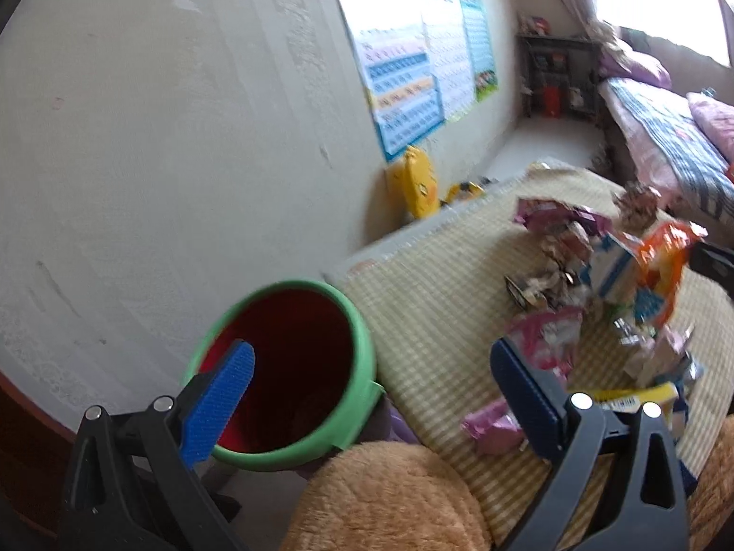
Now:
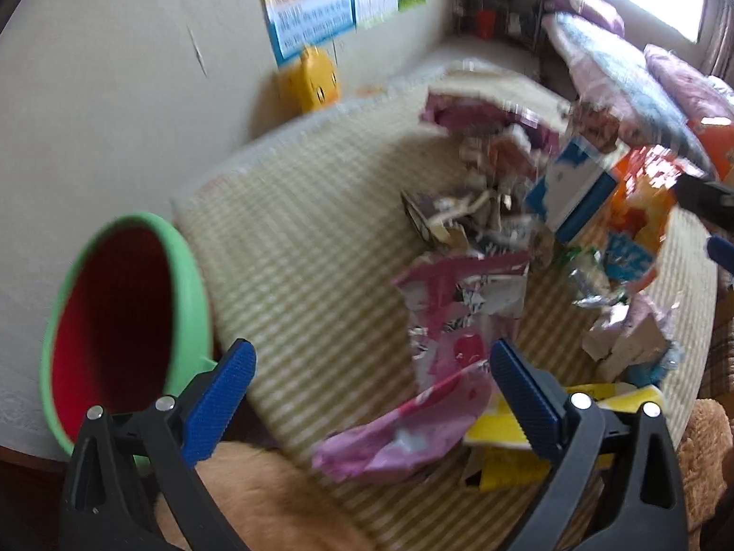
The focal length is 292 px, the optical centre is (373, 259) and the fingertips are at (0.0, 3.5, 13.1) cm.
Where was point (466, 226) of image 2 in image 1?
[546, 294]
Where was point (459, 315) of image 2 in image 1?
[542, 348]
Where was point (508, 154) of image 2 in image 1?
[572, 245]
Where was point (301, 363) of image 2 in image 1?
[442, 384]
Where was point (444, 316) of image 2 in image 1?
[534, 349]
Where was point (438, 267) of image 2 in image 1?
[529, 320]
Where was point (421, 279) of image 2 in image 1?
[519, 328]
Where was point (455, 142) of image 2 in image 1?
[537, 237]
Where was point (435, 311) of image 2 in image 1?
[528, 347]
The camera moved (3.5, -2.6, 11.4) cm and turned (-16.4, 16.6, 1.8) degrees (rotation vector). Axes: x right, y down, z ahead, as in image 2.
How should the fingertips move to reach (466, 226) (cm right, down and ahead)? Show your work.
Match in image 1: (546, 294)
Lens distortion: too large to triangulate
Depth by eye ≈ 16.8 cm
Right of the camera ≈ 5.6 cm
Down from the camera ≈ -2.0 cm
From the fingertips = (right, down, depth) − fingertips = (5.6, -2.0, 16.8) − (0.0, 3.5, 13.1) = (5.6, -5.5, 3.7) cm
Between the fingers? no
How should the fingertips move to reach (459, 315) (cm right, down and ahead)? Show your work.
Match in image 1: (542, 348)
Lens distortion: too large to triangulate
Depth by eye ≈ 15.2 cm
Right of the camera ≈ 4.7 cm
Down from the camera ≈ 3.0 cm
From the fingertips = (right, down, depth) − fingertips = (4.7, 3.0, 15.2) − (0.0, 3.5, 13.1) = (4.7, -0.5, 2.1) cm
Between the fingers? no
